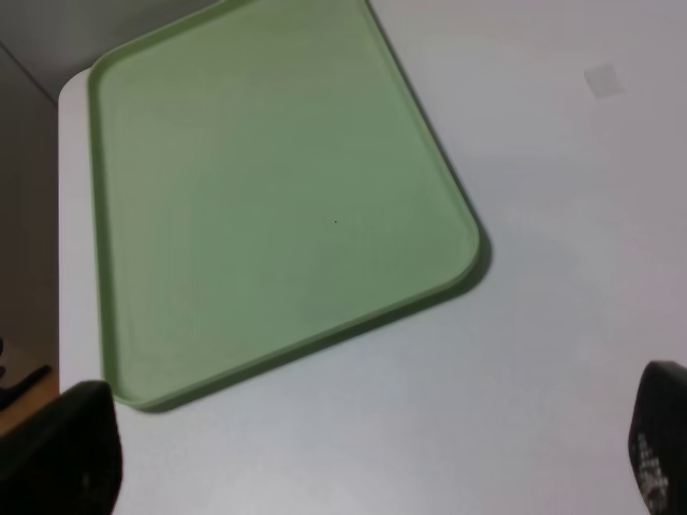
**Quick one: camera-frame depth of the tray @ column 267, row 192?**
0.487 meters.

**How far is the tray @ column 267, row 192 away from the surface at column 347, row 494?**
0.227 meters.

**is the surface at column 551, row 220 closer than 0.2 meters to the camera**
Nope.

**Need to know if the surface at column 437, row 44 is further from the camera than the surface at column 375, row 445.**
Yep.

